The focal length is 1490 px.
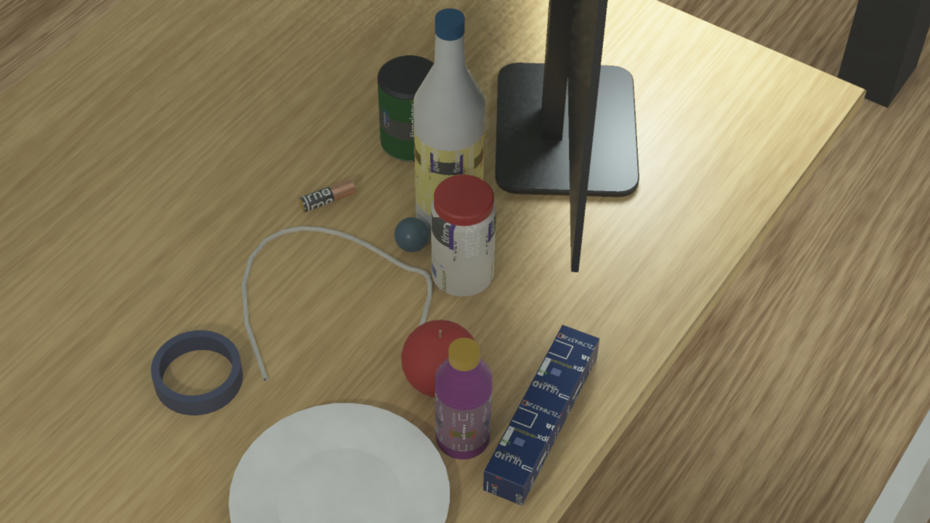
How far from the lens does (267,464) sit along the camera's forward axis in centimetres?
149.2

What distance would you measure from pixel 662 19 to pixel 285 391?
744 mm

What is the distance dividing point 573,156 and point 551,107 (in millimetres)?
194

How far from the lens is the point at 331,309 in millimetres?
1634

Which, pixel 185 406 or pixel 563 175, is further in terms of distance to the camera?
pixel 563 175

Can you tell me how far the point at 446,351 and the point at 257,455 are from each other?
0.216m

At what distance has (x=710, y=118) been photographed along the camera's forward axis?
6.014 feet

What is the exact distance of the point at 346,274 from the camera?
1667 millimetres

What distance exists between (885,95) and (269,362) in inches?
68.46

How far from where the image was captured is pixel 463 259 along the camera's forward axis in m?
1.592

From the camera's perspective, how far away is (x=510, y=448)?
147.7 centimetres

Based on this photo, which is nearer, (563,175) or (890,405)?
(563,175)

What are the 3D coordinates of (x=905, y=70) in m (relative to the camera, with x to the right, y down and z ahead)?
(0.862, -0.375, 2.918)

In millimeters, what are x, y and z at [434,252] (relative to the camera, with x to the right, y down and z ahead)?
(-33, -10, 1614)

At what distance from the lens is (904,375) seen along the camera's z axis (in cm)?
252.3

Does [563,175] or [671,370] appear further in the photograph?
[671,370]

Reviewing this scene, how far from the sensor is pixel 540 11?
1.957m

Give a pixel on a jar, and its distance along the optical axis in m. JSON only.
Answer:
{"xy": [463, 235], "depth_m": 1.562}
